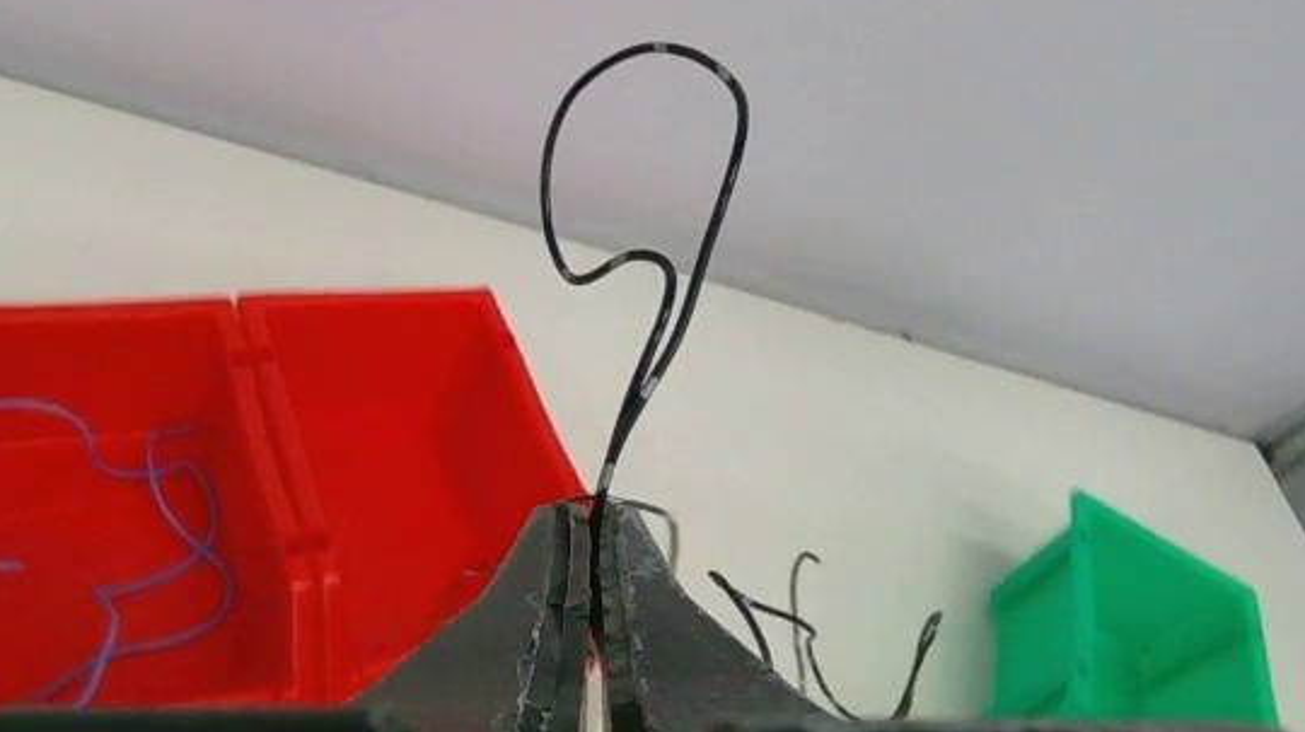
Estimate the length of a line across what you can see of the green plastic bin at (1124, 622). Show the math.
True size ≈ 14.0 cm
Opposite edges: (991, 603), (1257, 611)
Size in pixels = √((1257 − 991)² + (611 − 603)²) = 266 px
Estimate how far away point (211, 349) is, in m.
0.440
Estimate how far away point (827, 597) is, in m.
0.567
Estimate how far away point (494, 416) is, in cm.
48.9
